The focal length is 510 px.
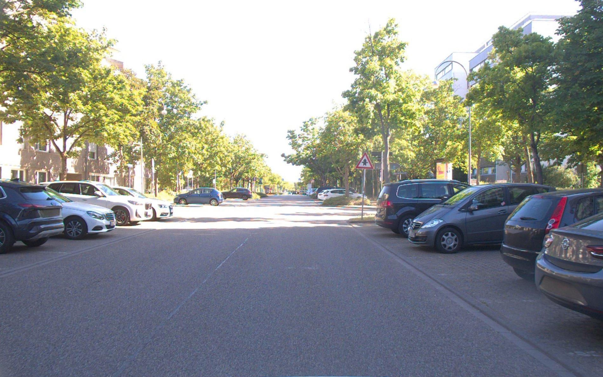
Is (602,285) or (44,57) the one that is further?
(44,57)

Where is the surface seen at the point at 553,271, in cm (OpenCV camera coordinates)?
(264, 84, 539)

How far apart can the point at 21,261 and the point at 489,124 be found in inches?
1063

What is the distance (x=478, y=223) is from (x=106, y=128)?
64.3 feet

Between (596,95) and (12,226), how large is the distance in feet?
60.0

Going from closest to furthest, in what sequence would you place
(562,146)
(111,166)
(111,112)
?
(562,146) < (111,112) < (111,166)

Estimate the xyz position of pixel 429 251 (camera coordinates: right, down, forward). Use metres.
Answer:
(3.15, 1.47, 12.63)

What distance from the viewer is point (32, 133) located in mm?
28085

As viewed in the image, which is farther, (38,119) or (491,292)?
(38,119)

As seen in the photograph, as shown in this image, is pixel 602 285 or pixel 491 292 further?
pixel 491 292

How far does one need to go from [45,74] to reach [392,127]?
15.1m

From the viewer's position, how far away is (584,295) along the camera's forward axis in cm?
498

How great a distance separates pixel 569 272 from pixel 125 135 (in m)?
24.7

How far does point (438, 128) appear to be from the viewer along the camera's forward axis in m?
48.3

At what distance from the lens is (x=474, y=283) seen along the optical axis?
8.47 m

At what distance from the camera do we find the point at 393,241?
1515 centimetres

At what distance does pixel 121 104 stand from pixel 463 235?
2027 centimetres

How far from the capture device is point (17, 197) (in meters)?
11.6

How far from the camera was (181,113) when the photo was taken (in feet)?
138

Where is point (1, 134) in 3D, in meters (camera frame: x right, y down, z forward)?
(-18.07, -3.09, 31.04)

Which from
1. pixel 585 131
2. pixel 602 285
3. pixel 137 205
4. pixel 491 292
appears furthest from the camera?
pixel 585 131

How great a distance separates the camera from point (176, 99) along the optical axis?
4242 centimetres

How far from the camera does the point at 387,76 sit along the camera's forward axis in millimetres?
25343
